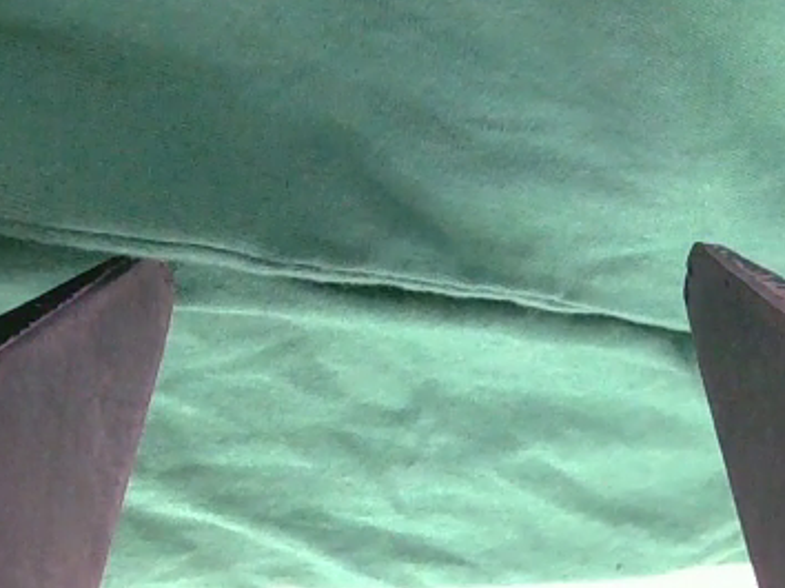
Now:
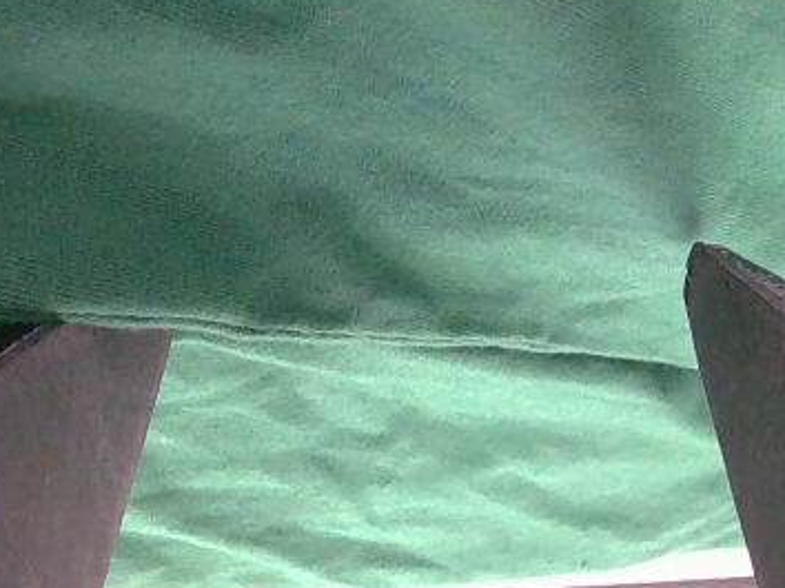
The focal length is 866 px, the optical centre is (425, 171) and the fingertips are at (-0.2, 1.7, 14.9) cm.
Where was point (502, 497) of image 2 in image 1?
[529, 485]
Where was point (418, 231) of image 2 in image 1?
[430, 174]
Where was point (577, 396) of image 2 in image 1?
[599, 360]
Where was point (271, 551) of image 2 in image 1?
[297, 536]
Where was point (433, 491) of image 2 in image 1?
[459, 475]
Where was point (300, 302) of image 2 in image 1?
[317, 238]
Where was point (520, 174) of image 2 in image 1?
[525, 113]
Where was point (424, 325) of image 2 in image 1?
[441, 267]
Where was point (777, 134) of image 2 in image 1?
[776, 73]
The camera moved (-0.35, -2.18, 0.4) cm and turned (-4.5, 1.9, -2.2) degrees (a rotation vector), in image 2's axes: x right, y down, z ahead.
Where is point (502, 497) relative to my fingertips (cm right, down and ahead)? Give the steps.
Same point in image 1: (529, 485)
Lens distortion: small
With the camera's turn undone = (529, 485) rotated by (4.5, -1.9, 2.2) degrees = (487, 412)
Shift in y = 412 - 497 = -85 px
Pixels from centre = 412 - 171 = 241 px
Depth = (focal length * move down - pixels from centre * move ahead) / shift = (866 * (-2.18) - 241 * 0.4) / (-85) = (-1887.88 - 96.4) / (-85) = -1984.28 / (-85) = 23.3 cm
Right of the camera = (x - centre x) * depth / focal length = (502 - 425) * 23.3 / 866 = 2.1 cm
Down from the camera = (y - centre y) * depth / focal length = (497 - 171) * 23.3 / 866 = 8.8 cm
From the fingertips = (right, down, depth) - fingertips = (2.1, 8.8, 23.3) - (-0.2, 1.7, 14.9) = (2.3, 7.1, 8.4) cm
Between the fingers? no
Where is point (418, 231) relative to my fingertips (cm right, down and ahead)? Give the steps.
Same point in image 1: (430, 174)
Lens distortion: small
With the camera's turn undone = (430, 174) rotated by (4.5, -1.9, 2.2) degrees = (402, 105)
Shift in y = 105 - 231 = -126 px
Pixels from centre = 105 - 171 = -66 px
Depth = (focal length * move down - pixels from centre * move ahead) / shift = (866 * (-2.18) - (-66) * 0.4) / (-126) = (-1887.88 - (-26.4)) / (-126) = -1861.48 / (-126) = 14.8 cm
Right of the camera = (x - centre x) * depth / focal length = (418 - 425) * 14.8 / 866 = -0.1 cm
Down from the camera = (y - centre y) * depth / focal length = (231 - 171) * 14.8 / 866 = 1.0 cm
From the fingertips = (right, down, depth) - fingertips = (-0.1, 1.0, 14.8) - (-0.2, 1.7, 14.9) = (0.1, -0.7, -0.1) cm
Between the fingers? yes
